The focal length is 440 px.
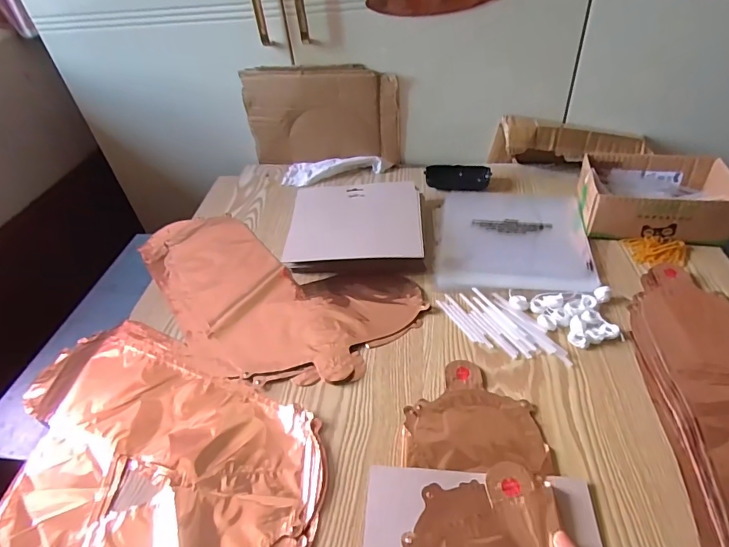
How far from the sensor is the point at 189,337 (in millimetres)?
575

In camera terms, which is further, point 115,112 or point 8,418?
point 115,112

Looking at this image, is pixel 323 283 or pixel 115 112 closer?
pixel 323 283

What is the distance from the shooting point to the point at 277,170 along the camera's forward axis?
0.878m

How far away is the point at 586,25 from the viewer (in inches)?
26.96

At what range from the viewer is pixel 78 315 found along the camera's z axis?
664 millimetres

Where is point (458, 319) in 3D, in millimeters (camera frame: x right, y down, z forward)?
(117, 57, 550)

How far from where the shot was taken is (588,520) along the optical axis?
37.1 cm

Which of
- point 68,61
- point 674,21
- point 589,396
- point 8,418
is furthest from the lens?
point 68,61

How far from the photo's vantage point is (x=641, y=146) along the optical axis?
29.33 inches

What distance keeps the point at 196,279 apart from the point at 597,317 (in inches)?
21.51

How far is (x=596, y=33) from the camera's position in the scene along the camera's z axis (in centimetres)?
69.0

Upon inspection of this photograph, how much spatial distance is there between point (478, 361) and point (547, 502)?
0.161m

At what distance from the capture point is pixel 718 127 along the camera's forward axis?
2.482 feet

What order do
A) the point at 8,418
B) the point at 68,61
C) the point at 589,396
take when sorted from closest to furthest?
the point at 589,396 → the point at 8,418 → the point at 68,61

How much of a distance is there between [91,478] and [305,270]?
0.349 m

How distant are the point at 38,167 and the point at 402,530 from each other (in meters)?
1.223

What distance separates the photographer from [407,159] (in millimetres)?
849

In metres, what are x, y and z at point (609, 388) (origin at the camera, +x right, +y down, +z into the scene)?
(0.259, 0.121, 0.464)

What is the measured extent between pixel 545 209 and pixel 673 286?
213mm

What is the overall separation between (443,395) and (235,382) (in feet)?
0.778

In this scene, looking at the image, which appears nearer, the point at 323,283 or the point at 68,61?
the point at 323,283

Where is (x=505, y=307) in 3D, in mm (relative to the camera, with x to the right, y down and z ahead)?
(176, 43, 549)
